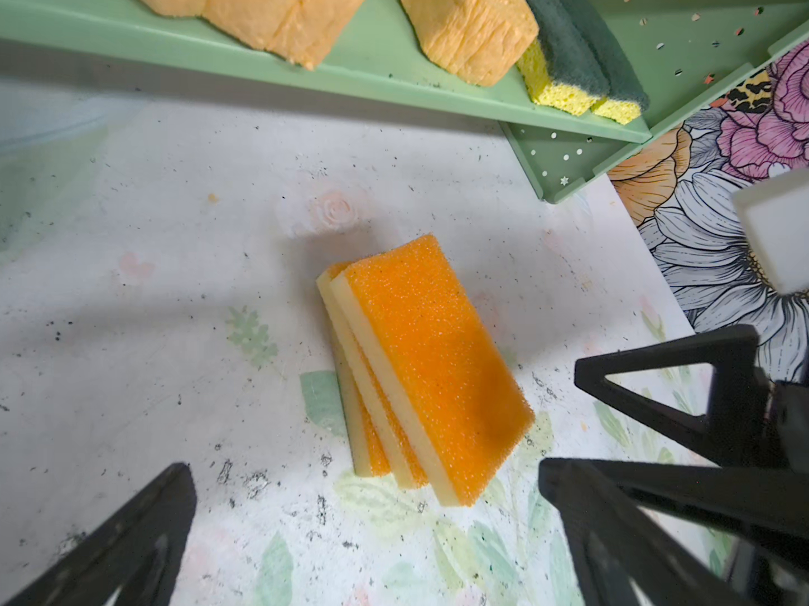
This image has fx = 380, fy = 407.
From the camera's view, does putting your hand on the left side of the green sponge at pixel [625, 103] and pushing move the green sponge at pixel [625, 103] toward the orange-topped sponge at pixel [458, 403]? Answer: No.
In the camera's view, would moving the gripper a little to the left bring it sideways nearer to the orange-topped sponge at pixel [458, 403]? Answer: No.
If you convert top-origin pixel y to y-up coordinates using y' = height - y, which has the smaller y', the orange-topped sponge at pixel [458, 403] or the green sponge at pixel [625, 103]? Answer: The orange-topped sponge.
